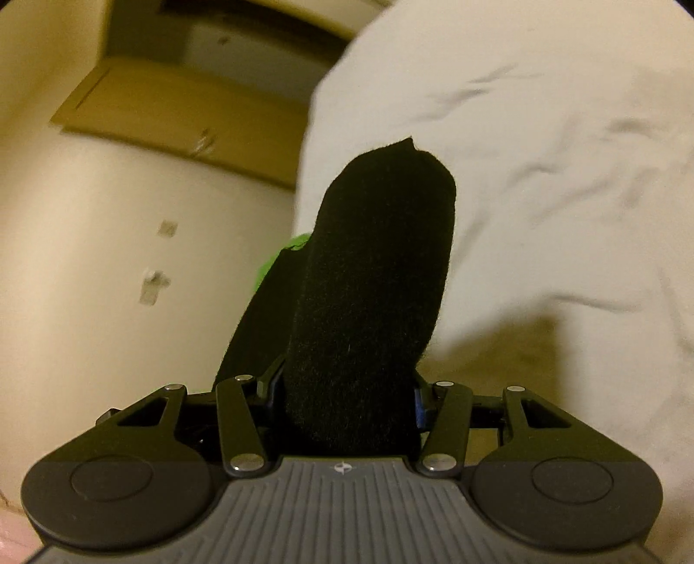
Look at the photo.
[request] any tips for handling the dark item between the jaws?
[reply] It looks soft and fuzzy, so use a gentle but steady grip and expect it to flex.
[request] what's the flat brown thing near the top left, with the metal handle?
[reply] A wooden door or panel
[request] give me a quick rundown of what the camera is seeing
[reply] A black gripper has a dark, fuzzy fabric-like item between its jaws, with a bit of green showing behind it. A wrinkled white sheet covers the right side. On the left there's a pale wall with switch-like fittings and a brown wooden panel, all tilted in the view.
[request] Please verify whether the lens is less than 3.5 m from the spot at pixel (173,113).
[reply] yes
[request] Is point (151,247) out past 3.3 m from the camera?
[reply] no
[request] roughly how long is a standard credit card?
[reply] About 8.5 cm on its long side.
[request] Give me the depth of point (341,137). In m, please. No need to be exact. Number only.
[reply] 0.9
